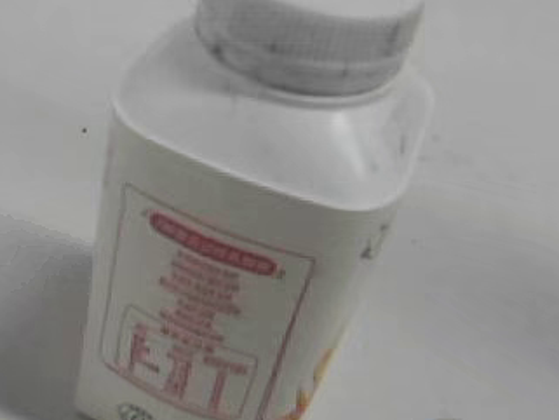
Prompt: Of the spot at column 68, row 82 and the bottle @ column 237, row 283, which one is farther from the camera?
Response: spot at column 68, row 82

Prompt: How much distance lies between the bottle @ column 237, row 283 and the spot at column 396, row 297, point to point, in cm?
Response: 11.3

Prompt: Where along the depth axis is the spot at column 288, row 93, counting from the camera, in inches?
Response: 5.7

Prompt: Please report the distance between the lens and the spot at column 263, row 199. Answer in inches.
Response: 5.8

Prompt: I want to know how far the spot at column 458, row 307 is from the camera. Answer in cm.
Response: 26.6

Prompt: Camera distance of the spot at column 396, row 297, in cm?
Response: 26.3

